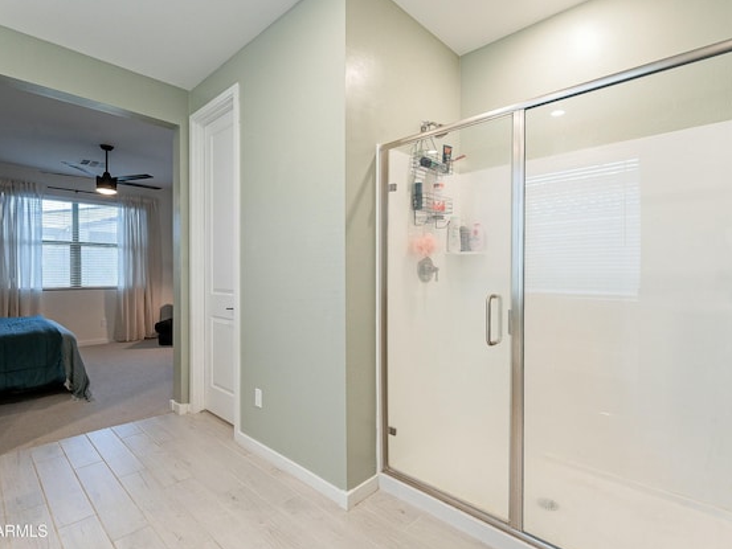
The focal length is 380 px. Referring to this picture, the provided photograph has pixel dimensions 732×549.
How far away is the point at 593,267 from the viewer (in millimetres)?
1993

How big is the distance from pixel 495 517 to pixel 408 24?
2641 mm

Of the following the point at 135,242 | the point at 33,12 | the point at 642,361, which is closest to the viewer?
the point at 642,361

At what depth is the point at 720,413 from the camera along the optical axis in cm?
174

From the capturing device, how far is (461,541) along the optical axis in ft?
5.47

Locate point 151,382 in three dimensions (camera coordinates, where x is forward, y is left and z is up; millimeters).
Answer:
(4102, 2246, -1141)

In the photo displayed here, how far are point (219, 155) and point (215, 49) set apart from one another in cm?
74

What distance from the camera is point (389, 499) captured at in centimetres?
200

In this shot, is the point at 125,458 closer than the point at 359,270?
No

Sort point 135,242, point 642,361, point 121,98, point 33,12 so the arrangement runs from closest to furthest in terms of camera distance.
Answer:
point 642,361
point 33,12
point 121,98
point 135,242

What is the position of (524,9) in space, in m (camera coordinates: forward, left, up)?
(2.18, -0.92, 1.52)

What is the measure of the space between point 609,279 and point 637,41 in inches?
49.3

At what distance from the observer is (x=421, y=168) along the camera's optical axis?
2259mm

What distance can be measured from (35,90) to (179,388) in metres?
2.32

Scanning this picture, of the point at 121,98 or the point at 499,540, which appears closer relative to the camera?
the point at 499,540

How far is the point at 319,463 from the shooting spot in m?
2.06

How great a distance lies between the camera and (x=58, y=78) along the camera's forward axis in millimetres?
2586

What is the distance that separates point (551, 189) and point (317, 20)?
1.52 m

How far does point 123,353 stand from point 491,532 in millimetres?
5573

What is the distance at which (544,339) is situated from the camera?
6.68 feet

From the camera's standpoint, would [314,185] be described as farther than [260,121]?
No

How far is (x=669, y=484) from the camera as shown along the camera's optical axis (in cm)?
182

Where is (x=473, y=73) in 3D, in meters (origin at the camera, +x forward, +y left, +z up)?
(2.63, -0.74, 1.38)
